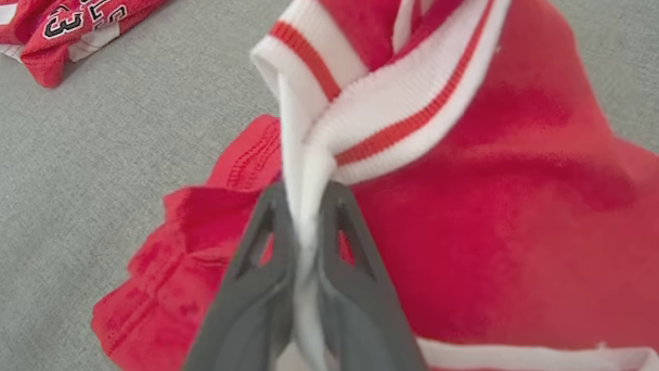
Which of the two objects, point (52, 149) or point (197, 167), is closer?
point (197, 167)

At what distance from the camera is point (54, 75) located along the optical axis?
350 mm

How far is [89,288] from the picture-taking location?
0.864 feet

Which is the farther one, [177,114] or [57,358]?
[177,114]

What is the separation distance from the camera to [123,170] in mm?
291

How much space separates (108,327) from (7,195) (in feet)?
0.47

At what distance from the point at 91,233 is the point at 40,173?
0.07 m

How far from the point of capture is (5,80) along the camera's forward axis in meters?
0.39

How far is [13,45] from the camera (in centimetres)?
38.2

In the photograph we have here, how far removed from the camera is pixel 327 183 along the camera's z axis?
9.8 centimetres

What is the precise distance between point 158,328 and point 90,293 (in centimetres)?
5.7

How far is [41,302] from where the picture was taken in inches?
10.77

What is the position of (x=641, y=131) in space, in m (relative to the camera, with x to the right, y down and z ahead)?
(0.125, -0.022, 0.212)

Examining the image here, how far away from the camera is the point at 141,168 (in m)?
0.29

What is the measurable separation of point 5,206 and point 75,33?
0.385ft

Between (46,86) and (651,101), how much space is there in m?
0.36

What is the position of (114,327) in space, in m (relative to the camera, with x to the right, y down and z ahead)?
(-0.094, 0.061, 0.236)

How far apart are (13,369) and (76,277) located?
52 millimetres

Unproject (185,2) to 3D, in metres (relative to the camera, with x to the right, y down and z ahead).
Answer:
(-0.100, -0.127, 0.358)

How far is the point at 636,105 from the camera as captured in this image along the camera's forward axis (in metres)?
0.22
